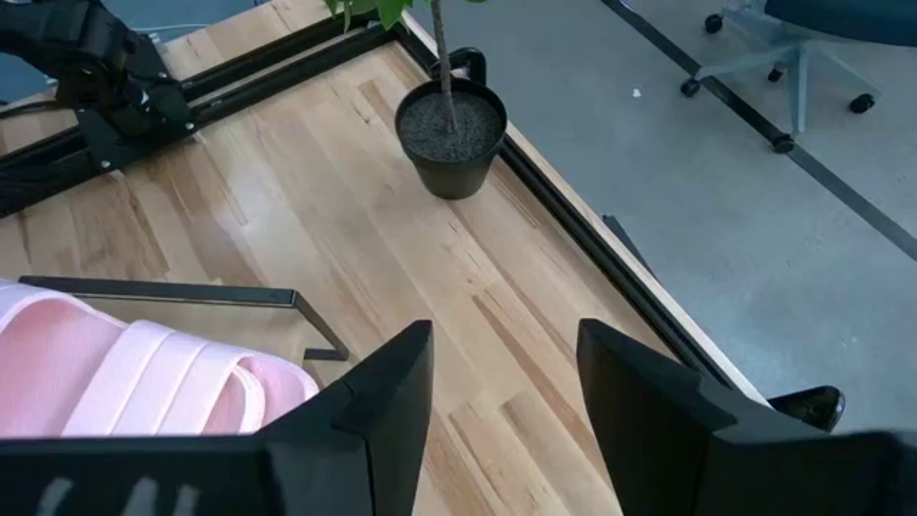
1. How far does the hand have to reach forward to get level with the pink slide @ (103, 377) in inches? Number only.
5.2
2. Along the gripper's pointing direction, how far is the fingertip plane from the plant pot @ (453, 178) in inches? Number only.
16.4
3. To center the pink slide @ (103, 377) on the gripper's axis, what sideways and vertical motion is required in inches?
8.8 to the left, 4.1 down
4. does the gripper's pointing line pass within 1.5 inches of the plant pot @ (453, 178)
(Y/N)
N
